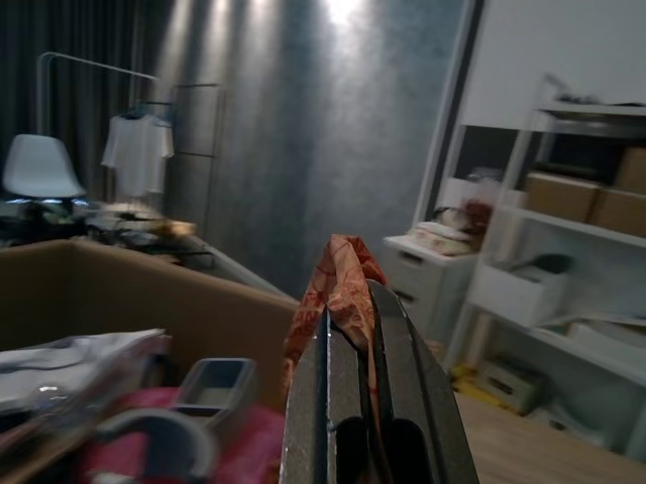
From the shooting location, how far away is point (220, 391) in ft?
1.017

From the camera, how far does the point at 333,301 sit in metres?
0.084

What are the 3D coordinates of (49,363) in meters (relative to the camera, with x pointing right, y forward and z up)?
(-0.261, 0.386, -0.121)

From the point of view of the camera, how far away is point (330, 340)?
0.079 metres

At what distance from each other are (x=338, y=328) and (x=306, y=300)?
0.153ft

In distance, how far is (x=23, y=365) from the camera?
37.6 centimetres

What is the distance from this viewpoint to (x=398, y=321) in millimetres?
84

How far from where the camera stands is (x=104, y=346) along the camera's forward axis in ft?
1.280

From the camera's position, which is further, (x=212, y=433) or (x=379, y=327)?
(x=212, y=433)

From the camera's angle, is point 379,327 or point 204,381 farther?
point 204,381

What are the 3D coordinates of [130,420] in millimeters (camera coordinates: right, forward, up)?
(-110, 231, -105)

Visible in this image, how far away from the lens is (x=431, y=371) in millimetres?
75

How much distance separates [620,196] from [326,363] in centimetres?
131.8

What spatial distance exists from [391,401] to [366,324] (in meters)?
0.017

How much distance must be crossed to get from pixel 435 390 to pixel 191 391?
0.269m

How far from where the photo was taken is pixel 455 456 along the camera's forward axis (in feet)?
0.207
